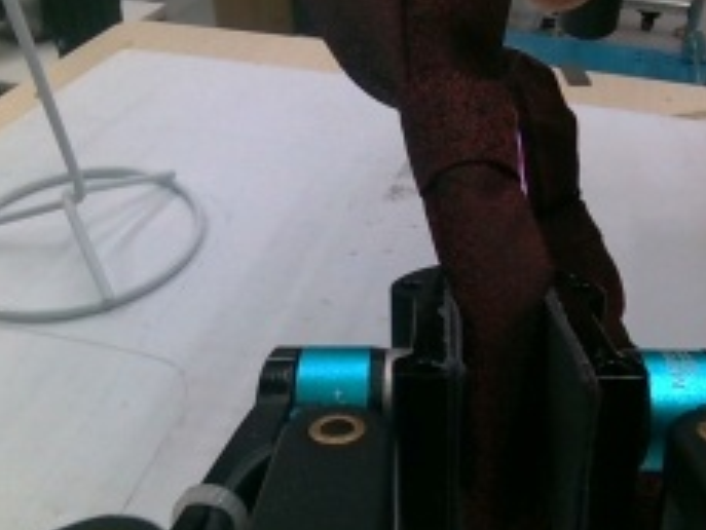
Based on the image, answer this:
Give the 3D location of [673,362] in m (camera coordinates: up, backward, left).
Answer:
(-0.011, -0.072, -0.036)

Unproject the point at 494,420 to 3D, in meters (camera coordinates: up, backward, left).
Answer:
(-0.020, -0.083, -0.018)

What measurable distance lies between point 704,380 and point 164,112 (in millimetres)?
497

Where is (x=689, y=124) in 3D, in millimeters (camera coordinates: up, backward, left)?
(108, -492, -258)

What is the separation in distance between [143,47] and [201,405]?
16.62 inches

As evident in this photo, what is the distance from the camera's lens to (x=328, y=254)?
0.38 metres

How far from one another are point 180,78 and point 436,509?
0.53 m

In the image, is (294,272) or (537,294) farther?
(294,272)

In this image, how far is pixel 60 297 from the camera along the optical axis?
1.185ft

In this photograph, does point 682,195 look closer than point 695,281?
No

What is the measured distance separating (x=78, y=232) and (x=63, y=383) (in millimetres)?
90

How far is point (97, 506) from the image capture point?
266mm

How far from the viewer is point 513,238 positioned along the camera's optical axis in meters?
0.08

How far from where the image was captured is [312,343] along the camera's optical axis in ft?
1.08

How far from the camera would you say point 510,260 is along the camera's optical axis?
0.08 m

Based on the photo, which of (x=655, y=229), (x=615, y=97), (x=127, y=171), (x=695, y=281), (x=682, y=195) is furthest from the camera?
(x=615, y=97)

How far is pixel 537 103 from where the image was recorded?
0.12 metres

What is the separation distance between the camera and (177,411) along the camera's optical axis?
0.30 meters

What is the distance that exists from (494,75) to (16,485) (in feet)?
0.86

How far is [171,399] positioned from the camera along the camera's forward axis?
30.6 centimetres

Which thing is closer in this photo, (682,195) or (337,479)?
(337,479)

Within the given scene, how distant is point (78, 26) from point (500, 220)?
2220 mm

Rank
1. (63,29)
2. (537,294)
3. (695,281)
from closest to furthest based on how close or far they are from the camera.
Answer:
(537,294), (695,281), (63,29)
